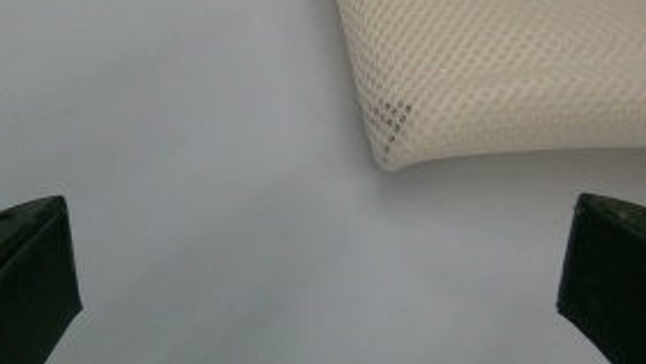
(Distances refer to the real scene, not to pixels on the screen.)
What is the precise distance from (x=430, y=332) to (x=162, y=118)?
13.6 cm

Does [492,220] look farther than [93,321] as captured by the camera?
Yes

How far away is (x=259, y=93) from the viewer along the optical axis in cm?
22.4

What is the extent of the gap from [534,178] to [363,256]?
98mm

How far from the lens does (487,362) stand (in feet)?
0.639

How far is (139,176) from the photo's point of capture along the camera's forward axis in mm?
189

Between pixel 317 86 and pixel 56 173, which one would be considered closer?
pixel 56 173

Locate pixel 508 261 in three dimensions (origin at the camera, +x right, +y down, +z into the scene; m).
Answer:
(0.077, 0.033, 0.219)

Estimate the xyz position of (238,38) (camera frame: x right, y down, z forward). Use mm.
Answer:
(-40, -69, 235)

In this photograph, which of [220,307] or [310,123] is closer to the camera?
[220,307]

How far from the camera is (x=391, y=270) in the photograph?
0.660 ft

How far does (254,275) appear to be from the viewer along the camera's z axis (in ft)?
0.603

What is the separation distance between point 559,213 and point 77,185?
0.208m

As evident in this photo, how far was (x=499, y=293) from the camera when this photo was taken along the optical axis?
210 millimetres

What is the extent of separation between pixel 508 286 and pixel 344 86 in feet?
0.370

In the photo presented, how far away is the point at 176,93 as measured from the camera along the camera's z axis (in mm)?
211

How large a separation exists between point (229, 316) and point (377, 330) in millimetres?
55

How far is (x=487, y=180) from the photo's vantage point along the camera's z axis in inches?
9.30

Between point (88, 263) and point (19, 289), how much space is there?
0.107 metres

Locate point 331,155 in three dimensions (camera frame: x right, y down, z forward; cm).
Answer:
(0.3, -1.1, 21.9)

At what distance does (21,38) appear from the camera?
0.203m
